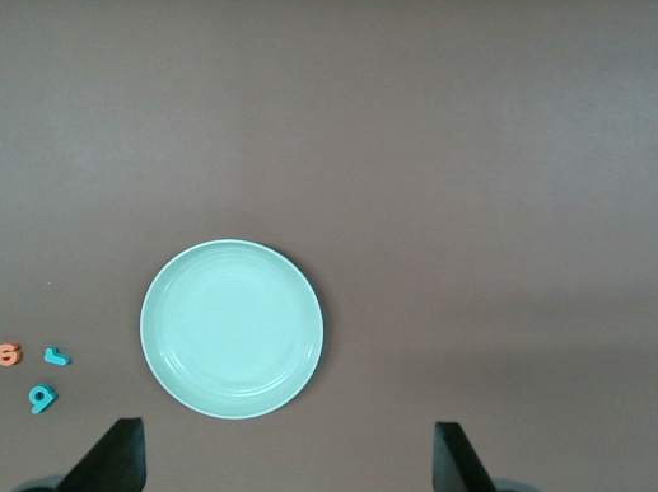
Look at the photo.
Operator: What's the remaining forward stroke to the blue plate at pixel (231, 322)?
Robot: 0.382 m.
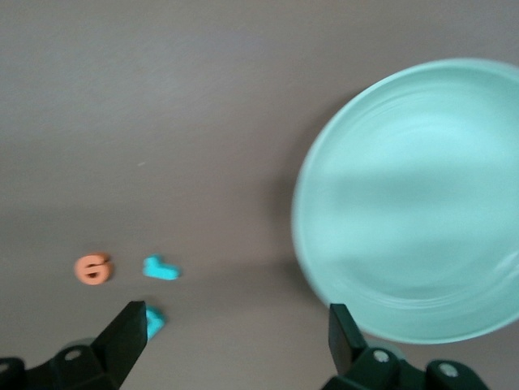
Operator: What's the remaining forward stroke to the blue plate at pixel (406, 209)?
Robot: 0.075 m.
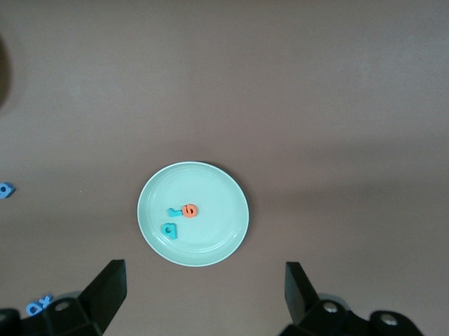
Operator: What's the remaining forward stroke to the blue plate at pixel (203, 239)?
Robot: 0.336 m.
